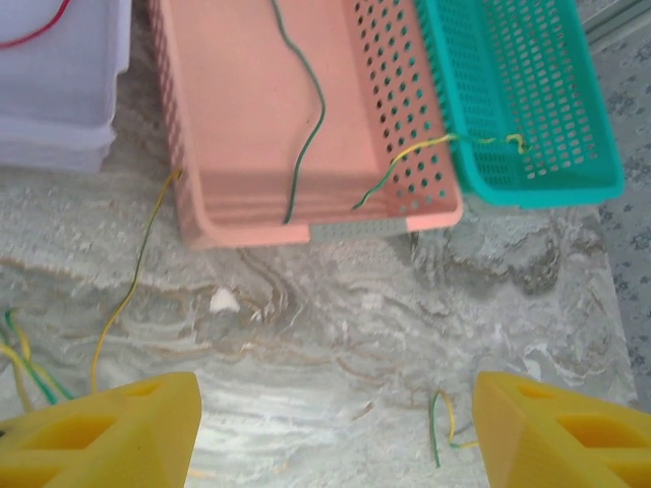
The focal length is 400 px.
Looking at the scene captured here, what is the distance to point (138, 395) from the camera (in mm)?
77

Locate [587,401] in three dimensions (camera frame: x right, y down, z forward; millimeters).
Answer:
(48, 29, 74)

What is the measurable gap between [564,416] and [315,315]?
262 mm

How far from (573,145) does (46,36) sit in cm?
51.4

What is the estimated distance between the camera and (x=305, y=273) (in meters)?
0.329

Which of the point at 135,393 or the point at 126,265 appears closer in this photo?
the point at 135,393

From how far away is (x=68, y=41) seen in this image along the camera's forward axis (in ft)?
0.877

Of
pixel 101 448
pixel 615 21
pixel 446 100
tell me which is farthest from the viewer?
pixel 615 21

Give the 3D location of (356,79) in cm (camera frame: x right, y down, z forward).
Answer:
(2.6, -16.4, 39.5)

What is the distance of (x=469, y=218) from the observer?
44.8 centimetres

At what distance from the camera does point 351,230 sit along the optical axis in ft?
0.838

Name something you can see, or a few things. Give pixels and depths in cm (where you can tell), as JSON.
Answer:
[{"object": "dark green wire", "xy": [322, 110]}, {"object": "salmon-pink perforated plastic basket", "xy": [234, 112], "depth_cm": 32.1}, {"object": "red wire", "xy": [32, 37]}]

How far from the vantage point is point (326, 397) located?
0.315 metres

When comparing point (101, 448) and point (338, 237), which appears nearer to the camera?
point (101, 448)

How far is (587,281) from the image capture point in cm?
55.0

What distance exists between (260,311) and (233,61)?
8.15 inches

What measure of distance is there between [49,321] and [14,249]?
47 mm

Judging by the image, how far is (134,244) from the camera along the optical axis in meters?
0.267
